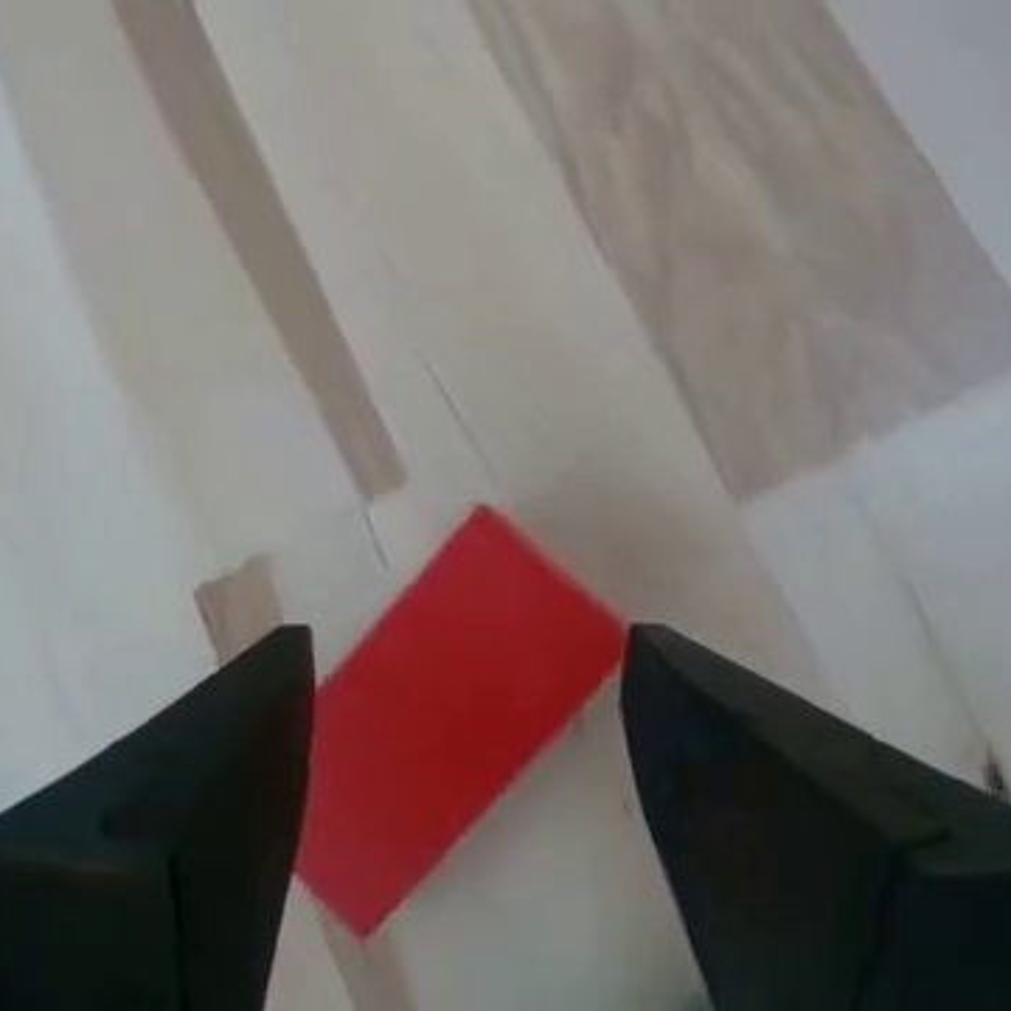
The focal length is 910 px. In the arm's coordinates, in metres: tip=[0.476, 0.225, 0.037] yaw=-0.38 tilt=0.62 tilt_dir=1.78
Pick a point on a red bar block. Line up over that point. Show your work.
Red bar block: at (445, 737)
Where the gripper would land: (493, 663)
Gap right in the image: about -0.007 m
Gap up in the image: about -0.010 m
Image right, in the arm's axes = (cos(yaw), sin(yaw)) = (cos(-0.38), sin(-0.38)) = (0.929, -0.371)
Image up, in the arm's axes = (-sin(yaw), cos(yaw)) = (0.371, 0.929)
Move = gap right * image right + gap up * image up = -0.007 * (0.929, -0.371) + (-0.010) * (0.371, 0.929) = (-0.010, -0.007) m
New position = tip + move = (0.476, 0.225) + (-0.010, -0.007) = (0.466, 0.218) m
Distance to move = sqrt((-0.010)^2 + (-0.007)^2) = 0.012 m
Lined up already (within 0.02 m)? 0.012 < 0.02, so yes
